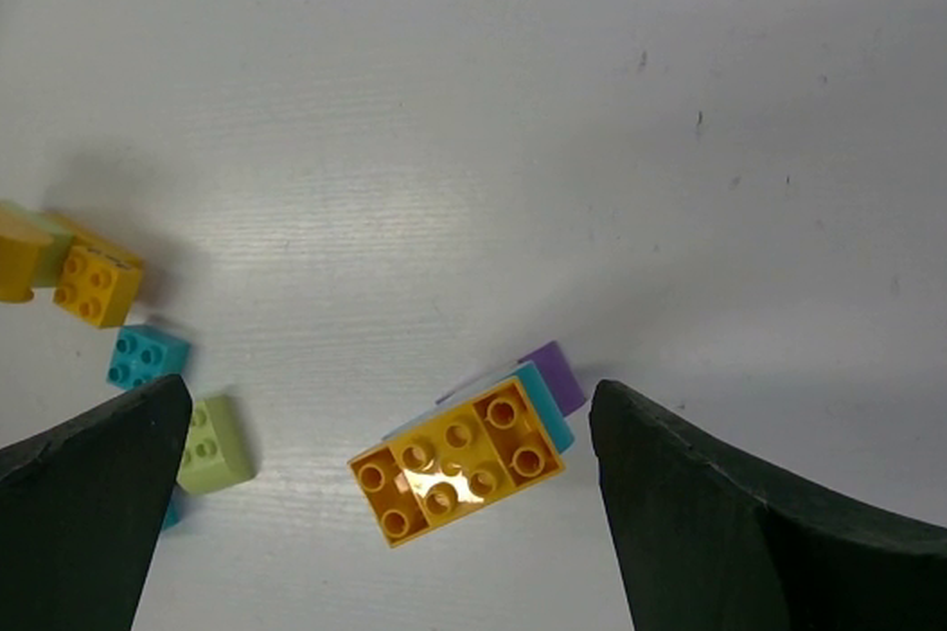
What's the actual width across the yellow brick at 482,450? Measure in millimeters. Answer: About 32 millimeters
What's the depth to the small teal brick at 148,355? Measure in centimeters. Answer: About 36.2 centimeters
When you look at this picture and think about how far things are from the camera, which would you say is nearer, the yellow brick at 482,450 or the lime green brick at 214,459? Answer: The yellow brick
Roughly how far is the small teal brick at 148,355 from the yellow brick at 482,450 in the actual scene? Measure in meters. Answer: About 0.214 meters
